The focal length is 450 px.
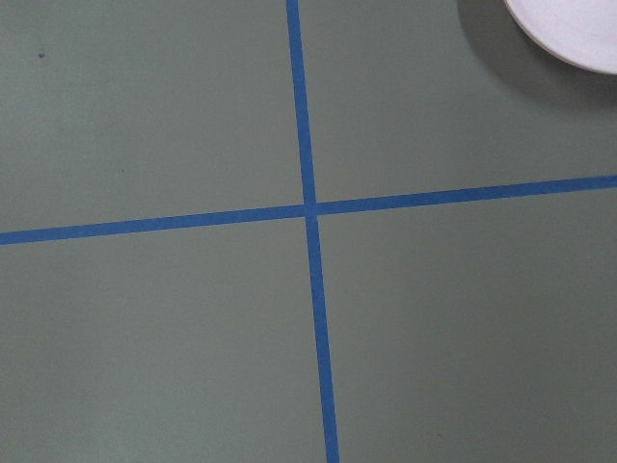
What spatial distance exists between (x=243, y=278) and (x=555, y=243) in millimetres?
248

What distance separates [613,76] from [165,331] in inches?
16.25

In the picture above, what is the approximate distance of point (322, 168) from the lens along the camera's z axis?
36.2 centimetres

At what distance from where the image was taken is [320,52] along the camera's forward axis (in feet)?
1.21

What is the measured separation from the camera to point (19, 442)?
36.1 centimetres

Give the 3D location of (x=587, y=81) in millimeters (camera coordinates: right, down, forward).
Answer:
(223, -121, 356)

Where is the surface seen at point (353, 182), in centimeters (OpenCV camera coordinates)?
(3.6, -4.1, 36.0)

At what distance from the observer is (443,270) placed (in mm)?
353

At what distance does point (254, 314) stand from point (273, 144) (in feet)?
0.46

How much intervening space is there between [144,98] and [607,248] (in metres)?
0.39

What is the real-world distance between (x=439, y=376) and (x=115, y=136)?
0.33 m

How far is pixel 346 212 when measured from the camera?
0.36 m

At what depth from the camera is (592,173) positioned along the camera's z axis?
35.2 cm

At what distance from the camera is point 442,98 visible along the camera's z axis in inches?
14.18

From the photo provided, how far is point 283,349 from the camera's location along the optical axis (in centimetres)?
35.5

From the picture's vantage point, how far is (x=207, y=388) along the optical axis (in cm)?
35.7

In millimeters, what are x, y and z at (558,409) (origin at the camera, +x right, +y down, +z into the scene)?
(192, 135, 343)

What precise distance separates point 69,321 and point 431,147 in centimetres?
32.5

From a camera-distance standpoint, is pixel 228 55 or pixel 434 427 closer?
pixel 434 427
